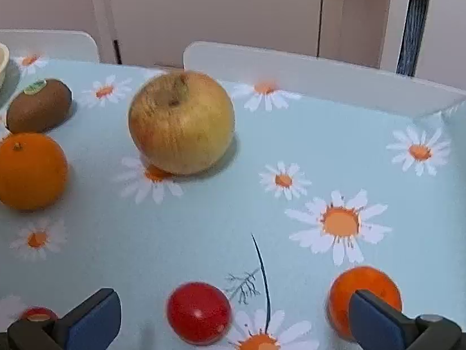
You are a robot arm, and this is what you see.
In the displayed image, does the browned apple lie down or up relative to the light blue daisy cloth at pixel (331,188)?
Up.
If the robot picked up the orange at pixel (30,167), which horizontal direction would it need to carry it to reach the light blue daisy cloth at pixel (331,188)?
Right.
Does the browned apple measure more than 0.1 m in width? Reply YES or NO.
NO.
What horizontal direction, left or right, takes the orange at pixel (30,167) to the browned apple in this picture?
Right.
